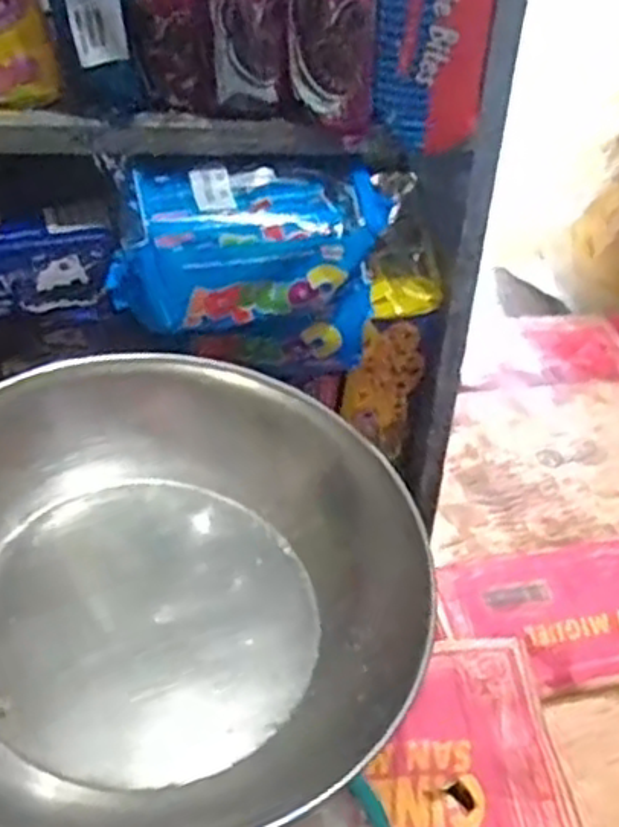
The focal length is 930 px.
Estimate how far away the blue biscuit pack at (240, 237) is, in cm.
50.7
